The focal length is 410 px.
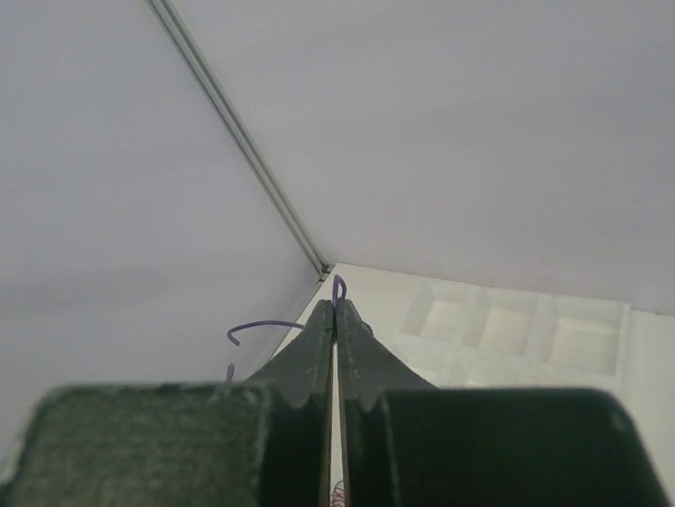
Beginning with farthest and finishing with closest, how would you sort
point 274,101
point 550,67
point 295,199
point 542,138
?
point 295,199 > point 274,101 > point 542,138 > point 550,67

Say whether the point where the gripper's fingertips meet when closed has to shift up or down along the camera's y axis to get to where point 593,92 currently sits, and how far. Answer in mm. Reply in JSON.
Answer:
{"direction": "up", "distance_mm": 220}

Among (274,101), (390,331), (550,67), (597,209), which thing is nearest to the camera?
(550,67)

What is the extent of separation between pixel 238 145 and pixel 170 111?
0.536 ft

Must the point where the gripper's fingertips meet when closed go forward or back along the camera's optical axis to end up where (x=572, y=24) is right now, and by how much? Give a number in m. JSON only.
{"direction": "forward", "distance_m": 0.295}

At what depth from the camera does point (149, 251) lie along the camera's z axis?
75.9cm

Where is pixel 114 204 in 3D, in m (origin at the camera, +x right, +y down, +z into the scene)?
(-0.378, -0.095, 0.693)

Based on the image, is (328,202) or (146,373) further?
(328,202)

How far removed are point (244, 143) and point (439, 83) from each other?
450 mm

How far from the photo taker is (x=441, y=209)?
76.0 cm

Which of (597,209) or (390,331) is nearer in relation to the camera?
(597,209)

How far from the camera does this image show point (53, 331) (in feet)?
2.150

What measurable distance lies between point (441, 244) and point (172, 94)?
588 millimetres

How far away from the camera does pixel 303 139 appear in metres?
0.804

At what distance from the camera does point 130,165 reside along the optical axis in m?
0.701

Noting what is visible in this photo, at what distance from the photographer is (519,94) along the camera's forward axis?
1.735ft

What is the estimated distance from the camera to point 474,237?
0.772 m

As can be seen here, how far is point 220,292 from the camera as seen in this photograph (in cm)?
91.1

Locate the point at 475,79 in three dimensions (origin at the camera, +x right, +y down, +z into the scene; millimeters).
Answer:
(188, -243, 544)

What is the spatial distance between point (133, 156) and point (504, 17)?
60.4cm

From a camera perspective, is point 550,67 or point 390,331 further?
point 390,331

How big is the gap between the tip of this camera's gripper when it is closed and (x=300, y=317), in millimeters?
908

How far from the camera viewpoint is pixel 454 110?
0.594 meters

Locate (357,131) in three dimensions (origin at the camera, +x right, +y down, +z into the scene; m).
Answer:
(0.038, -0.227, 0.719)

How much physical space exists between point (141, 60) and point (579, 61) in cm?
65.9

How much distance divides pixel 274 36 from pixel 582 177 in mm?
517

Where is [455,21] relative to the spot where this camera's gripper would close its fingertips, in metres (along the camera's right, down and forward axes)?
(0.150, -0.314, 0.352)
